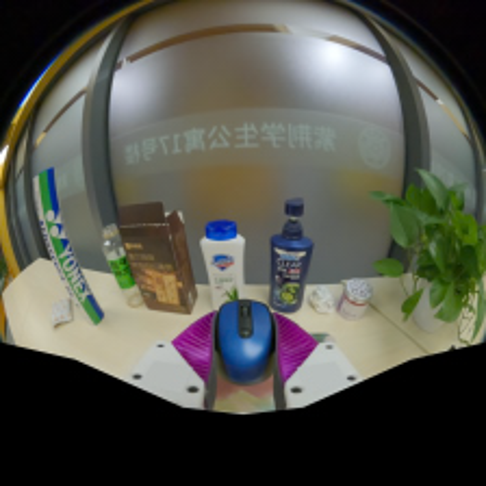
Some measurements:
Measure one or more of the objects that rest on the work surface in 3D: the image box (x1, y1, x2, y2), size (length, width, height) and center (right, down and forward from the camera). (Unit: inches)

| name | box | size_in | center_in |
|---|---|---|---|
| crumpled white paper | [310, 284, 336, 312] | [2.2, 1.9, 1.5] | [7.1, 5.3, 15.3] |

